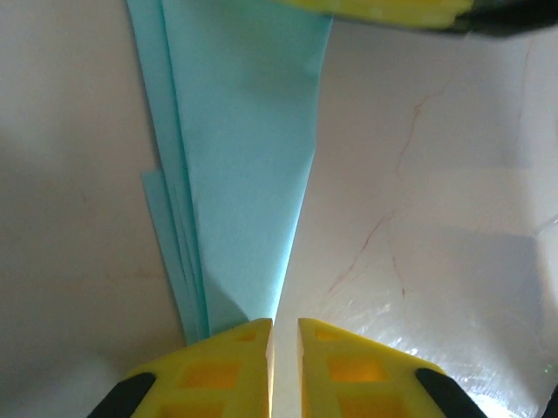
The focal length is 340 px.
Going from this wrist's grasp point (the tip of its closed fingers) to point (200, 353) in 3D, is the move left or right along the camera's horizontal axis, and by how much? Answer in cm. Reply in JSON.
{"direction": "left", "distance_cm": 1.8}

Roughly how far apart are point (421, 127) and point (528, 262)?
6.21 inches

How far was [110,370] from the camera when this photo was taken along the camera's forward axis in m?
0.079

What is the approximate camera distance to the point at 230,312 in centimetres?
9.4

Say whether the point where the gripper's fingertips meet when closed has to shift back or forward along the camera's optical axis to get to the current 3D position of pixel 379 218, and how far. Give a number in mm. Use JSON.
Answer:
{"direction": "forward", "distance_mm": 39}

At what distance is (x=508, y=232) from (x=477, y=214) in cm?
4.5

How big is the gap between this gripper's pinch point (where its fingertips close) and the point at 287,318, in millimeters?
16

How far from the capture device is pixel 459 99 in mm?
161

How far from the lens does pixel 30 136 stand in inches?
2.63

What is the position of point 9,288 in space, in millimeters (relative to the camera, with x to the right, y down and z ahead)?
(-53, 16, 67)

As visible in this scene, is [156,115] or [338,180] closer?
[156,115]

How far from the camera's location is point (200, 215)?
0.087 meters

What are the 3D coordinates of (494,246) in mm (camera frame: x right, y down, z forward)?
(125, 22, 197)

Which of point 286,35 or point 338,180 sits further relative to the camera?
point 338,180

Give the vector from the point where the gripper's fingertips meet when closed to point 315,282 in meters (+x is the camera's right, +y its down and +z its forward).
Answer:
(0.010, -0.010, 0.022)

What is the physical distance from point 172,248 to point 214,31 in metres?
0.055

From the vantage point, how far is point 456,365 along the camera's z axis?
0.181 metres

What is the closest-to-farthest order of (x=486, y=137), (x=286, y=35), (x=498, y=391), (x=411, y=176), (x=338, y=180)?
(x=286, y=35) → (x=338, y=180) → (x=411, y=176) → (x=486, y=137) → (x=498, y=391)

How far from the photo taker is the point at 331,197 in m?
0.117

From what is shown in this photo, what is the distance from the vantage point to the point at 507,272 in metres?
0.212

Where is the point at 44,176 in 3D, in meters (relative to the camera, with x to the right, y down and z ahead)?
(-0.048, -0.007, 0.069)

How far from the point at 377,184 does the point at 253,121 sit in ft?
0.196

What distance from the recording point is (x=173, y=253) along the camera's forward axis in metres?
0.086

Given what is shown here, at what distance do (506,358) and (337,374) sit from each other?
21.2 cm

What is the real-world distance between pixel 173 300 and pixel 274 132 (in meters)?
0.053

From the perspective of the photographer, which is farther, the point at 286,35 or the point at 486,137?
the point at 486,137

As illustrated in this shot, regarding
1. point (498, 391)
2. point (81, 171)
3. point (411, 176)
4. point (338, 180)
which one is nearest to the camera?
point (81, 171)
